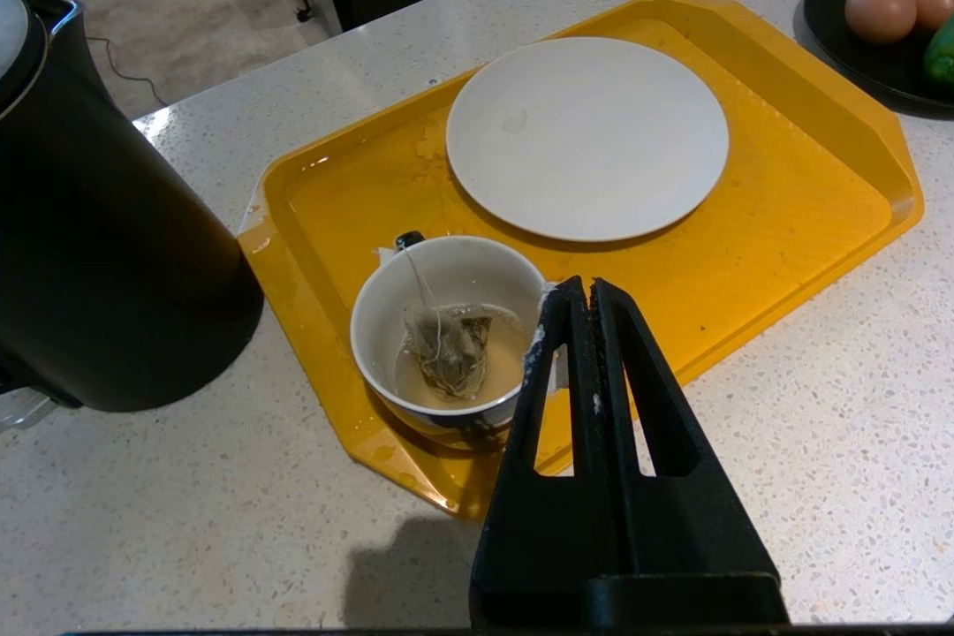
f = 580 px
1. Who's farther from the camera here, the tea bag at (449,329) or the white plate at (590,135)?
the white plate
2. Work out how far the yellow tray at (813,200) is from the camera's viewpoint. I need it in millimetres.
411 mm
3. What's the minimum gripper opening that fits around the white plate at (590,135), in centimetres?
20.3 cm
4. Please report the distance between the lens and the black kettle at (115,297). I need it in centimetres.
27.3 cm
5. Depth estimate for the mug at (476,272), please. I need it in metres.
0.288 m
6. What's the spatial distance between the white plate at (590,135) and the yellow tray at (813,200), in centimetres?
16.7 cm
